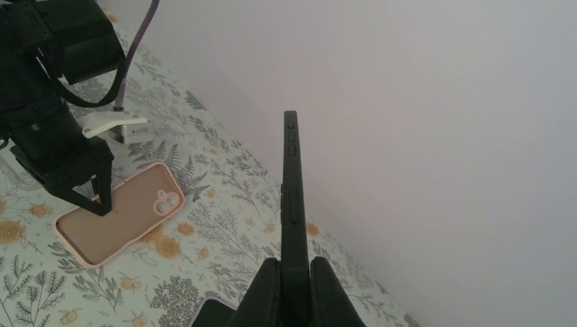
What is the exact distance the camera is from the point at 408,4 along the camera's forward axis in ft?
1.337

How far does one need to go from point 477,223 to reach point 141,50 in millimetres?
700

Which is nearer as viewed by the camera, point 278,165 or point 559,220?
point 559,220

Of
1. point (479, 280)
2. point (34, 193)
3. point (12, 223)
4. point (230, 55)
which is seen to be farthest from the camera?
point (230, 55)

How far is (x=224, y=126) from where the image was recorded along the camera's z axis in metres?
0.657

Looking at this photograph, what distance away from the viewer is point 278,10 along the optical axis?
50.4 cm

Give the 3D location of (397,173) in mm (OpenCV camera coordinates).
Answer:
(171, 15, 504)

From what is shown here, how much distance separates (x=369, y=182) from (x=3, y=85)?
0.470m

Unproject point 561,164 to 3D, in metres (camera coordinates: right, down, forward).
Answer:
(0.336, 0.001, 0.386)

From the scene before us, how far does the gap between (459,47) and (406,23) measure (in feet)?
0.242

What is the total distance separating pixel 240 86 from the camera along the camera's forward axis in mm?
599

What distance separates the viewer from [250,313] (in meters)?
0.062

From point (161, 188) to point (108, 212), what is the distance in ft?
0.260

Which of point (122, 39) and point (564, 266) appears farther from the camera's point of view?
point (122, 39)

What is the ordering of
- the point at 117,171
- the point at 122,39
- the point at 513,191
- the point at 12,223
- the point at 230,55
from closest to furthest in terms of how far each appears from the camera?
the point at 12,223, the point at 513,191, the point at 117,171, the point at 230,55, the point at 122,39

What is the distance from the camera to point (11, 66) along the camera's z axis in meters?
0.274

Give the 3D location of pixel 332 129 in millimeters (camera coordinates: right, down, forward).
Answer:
(73, -57, 533)

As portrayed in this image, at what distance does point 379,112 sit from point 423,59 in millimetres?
95

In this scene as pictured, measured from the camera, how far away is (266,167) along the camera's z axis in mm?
640

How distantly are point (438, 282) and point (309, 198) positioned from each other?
10.43 inches

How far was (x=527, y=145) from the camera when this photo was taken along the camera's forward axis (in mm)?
397

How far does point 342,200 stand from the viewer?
1.899 feet

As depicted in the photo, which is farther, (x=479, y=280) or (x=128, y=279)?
(x=479, y=280)
